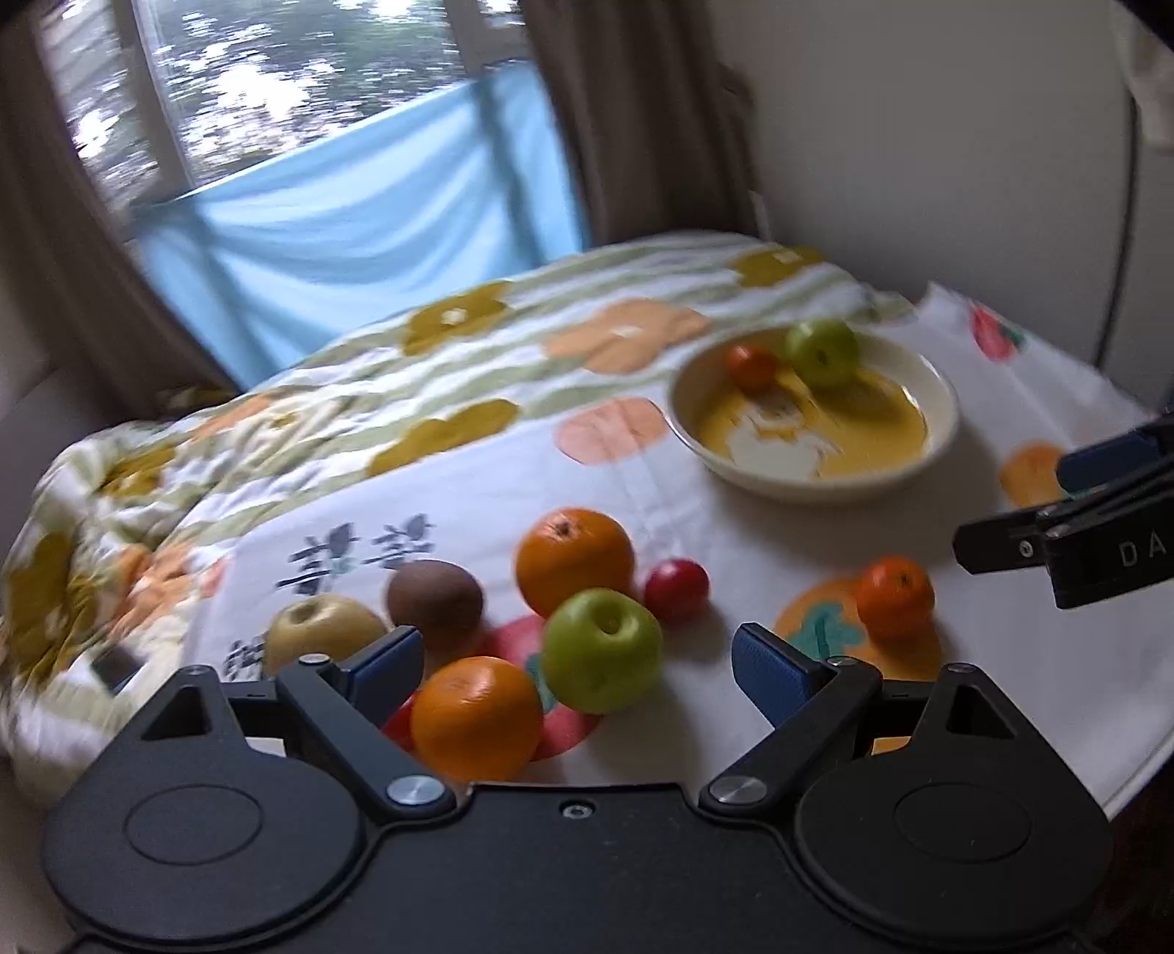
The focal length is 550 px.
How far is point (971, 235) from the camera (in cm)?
69.3
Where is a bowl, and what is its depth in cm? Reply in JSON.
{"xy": [703, 379], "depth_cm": 38.5}
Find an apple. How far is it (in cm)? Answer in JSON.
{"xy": [601, 641], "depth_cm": 21.2}
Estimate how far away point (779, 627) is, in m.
0.24
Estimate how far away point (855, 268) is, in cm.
107.6
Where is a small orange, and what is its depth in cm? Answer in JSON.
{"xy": [478, 713], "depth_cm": 20.4}
